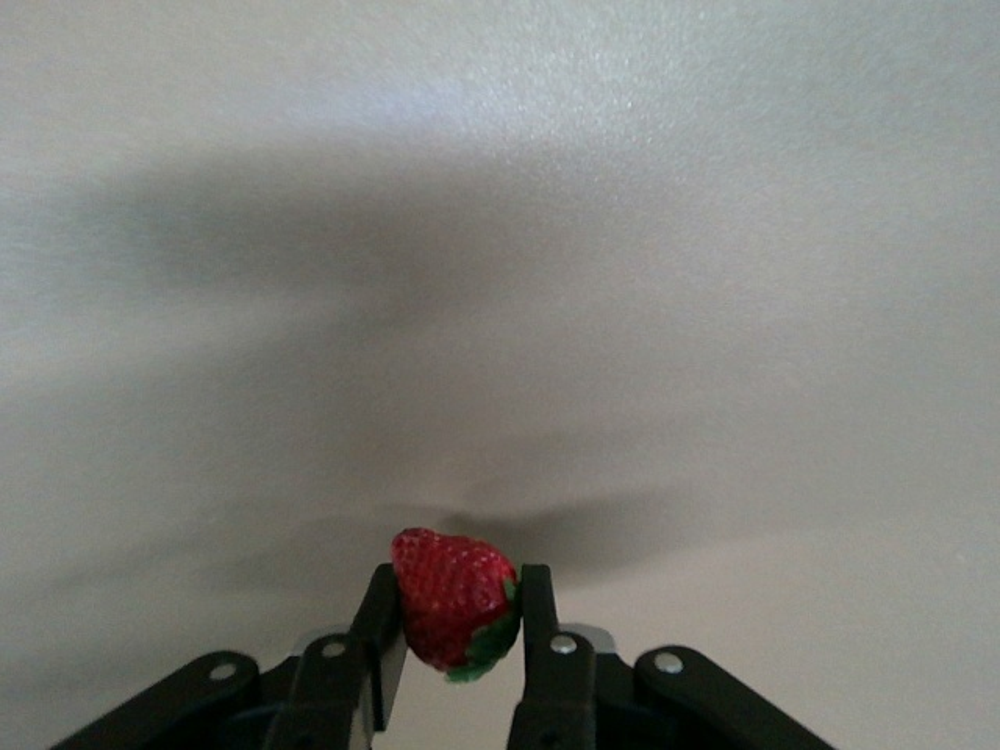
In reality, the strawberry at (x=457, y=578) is 3 cm wide.
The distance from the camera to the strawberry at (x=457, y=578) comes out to 13 cm.
